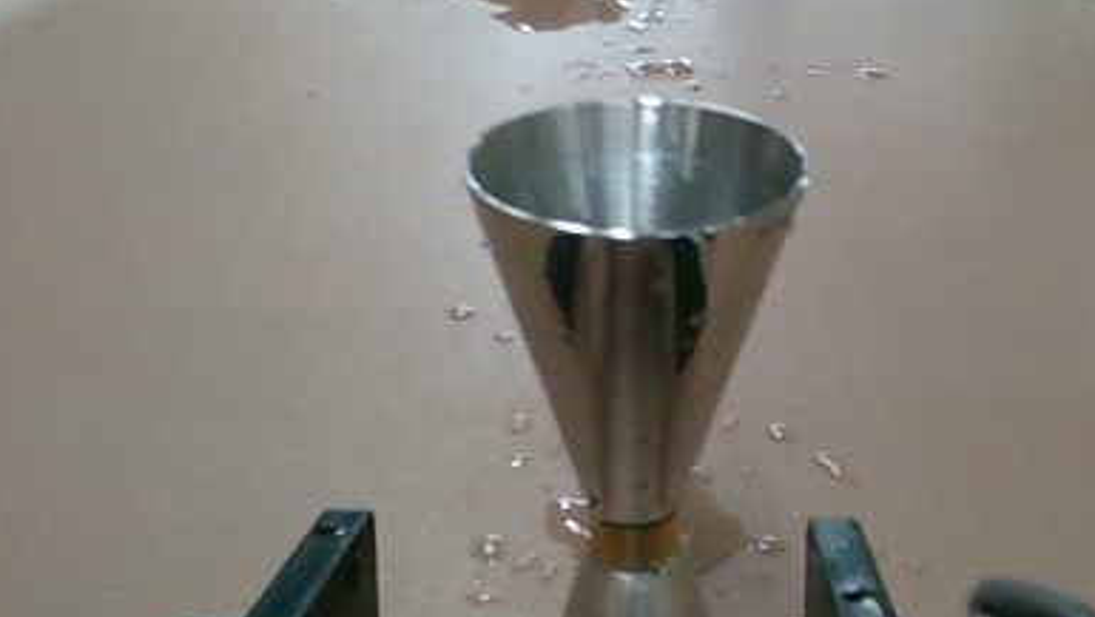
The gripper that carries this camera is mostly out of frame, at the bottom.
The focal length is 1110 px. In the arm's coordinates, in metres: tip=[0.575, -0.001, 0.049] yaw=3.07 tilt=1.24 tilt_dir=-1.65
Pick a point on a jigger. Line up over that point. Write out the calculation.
Jigger: pixel (621, 240)
Going straight down, the gripper lands at: (587, 599)
Offset right in the image ≈ 0.006 m
Offset up in the image ≈ -0.007 m (measured parallel to the ground, though from here the point appears above the landing spot)
Image right, in the arm's axes = (cos(yaw), sin(yaw)) = (cos(3.07), sin(3.07)) = (-0.997, 0.072)
Image up, in the arm's axes = (-sin(yaw), cos(yaw)) = (-0.072, -0.997)
Move = offset right · image right + offset up · image up = 0.006 · (-0.997, 0.072) + (-0.007) · (-0.072, -0.997) = (-0.005, 0.007) m
Target = tip + move = (0.575, -0.001) + (-0.005, 0.007) = (0.570, 0.006) m
Length of the move = √((-0.005)² + 0.007²) = 0.009 m
Lined up before the move (within 0.02 m)? 0.009 < 0.02, so yes
